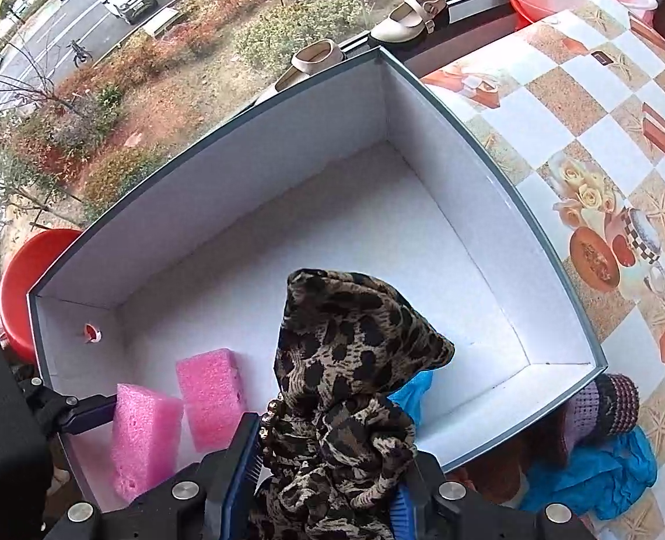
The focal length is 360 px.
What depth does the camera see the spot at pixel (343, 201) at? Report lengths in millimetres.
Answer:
About 263 millimetres from the camera.
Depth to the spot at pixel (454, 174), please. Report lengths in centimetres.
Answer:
19.5 centimetres, roughly.
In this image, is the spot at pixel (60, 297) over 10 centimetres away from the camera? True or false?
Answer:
True.
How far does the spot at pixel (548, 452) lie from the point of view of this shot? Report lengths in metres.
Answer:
Around 0.166 metres.
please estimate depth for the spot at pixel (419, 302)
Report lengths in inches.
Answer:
Roughly 9.2 inches from the viewpoint.
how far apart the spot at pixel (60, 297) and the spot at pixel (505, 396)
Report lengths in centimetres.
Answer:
Best guess: 30.9 centimetres.
